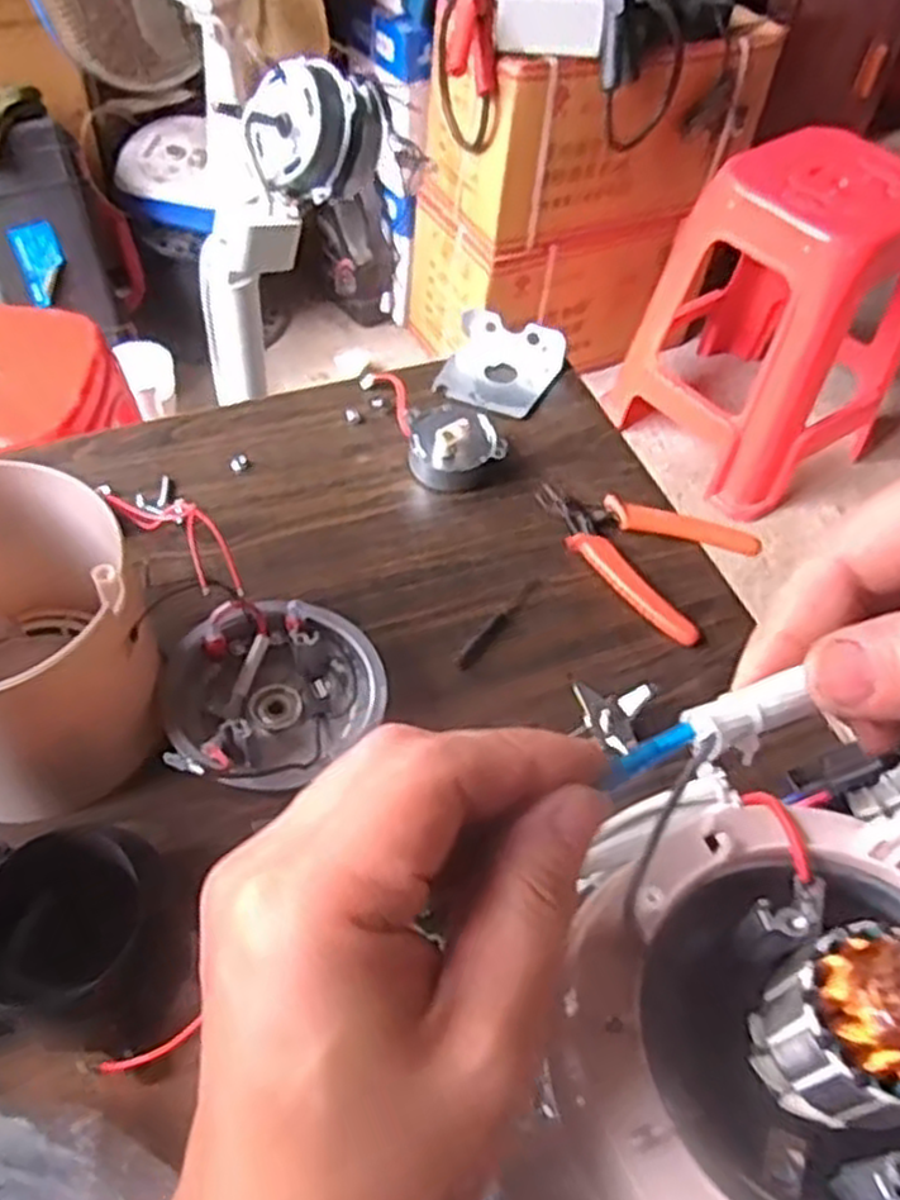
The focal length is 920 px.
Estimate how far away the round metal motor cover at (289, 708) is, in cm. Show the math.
Opposite edges: (161, 697), (389, 697)
Physical span across the line of sight ~ 10.9 cm
Span in pixels = 389 - 161 = 228 px
Depth = focal length * physical span / span in pixels = 920 * 10.9 / 228 = 44.0 cm
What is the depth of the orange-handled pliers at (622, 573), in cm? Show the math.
Opposite edges: (539, 494), (760, 553)
Physical span across the line of sight ~ 12.9 cm
Span in pixels = sqrt((760 - 539)**2 + (553 - 494)**2) = 229 px
Depth = focal length * physical span / span in pixels = 920 * 12.9 / 229 = 51.8 cm
